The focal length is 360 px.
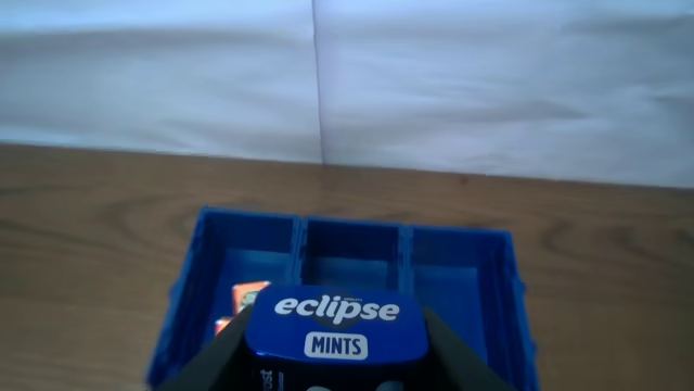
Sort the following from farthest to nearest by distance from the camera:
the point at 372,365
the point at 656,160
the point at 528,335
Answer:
the point at 656,160
the point at 528,335
the point at 372,365

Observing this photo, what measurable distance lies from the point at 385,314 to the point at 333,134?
0.360 metres

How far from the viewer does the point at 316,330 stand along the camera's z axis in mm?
70

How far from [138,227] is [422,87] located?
365 mm

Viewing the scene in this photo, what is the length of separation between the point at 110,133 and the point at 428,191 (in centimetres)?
42.0

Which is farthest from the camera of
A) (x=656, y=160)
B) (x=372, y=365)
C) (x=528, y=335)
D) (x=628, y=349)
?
(x=656, y=160)

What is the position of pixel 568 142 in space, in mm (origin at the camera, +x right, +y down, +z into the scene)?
(252, -63, 398)

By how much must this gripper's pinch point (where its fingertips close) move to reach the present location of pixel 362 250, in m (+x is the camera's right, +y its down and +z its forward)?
(0.018, 0.024, 0.280)

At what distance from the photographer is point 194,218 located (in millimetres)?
433

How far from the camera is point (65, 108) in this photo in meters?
0.428

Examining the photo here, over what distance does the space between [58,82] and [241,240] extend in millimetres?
272

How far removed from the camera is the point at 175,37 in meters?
0.329

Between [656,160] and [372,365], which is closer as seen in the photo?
[372,365]

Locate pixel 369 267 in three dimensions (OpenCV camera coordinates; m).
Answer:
(0.027, 0.076, 0.395)

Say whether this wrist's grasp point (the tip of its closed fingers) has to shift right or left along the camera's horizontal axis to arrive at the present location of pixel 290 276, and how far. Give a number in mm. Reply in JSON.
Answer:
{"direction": "left", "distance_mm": 48}

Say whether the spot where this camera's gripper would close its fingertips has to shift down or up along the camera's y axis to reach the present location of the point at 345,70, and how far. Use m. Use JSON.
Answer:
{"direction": "up", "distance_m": 0.155}

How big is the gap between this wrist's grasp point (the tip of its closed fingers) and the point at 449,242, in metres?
0.271

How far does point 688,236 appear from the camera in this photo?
0.423 meters

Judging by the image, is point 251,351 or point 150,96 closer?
point 251,351

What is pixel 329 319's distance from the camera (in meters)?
0.073

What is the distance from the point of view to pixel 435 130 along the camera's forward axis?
0.401 m

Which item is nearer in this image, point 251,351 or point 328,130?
point 251,351

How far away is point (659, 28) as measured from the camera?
0.282 meters

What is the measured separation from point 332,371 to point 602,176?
1.647ft

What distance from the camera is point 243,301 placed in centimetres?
35.6

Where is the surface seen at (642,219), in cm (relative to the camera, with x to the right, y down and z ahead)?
(36.7, 2.6, 43.5)

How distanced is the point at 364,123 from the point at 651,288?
0.365 m
